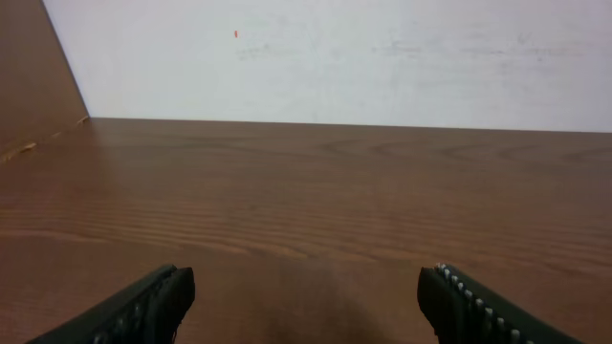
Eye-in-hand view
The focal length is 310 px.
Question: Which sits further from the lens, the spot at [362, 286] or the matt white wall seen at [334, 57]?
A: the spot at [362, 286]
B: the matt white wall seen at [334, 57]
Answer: B: the matt white wall seen at [334, 57]

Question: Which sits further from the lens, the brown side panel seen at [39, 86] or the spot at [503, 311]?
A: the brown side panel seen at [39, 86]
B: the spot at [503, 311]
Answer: A: the brown side panel seen at [39, 86]

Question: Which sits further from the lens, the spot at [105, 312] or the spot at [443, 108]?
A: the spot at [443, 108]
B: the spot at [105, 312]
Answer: A: the spot at [443, 108]

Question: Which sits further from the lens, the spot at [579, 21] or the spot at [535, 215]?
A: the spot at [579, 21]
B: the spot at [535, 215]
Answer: A: the spot at [579, 21]

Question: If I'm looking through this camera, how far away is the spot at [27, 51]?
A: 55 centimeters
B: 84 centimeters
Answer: A: 55 centimeters

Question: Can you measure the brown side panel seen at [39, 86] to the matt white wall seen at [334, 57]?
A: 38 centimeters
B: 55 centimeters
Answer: B: 55 centimeters

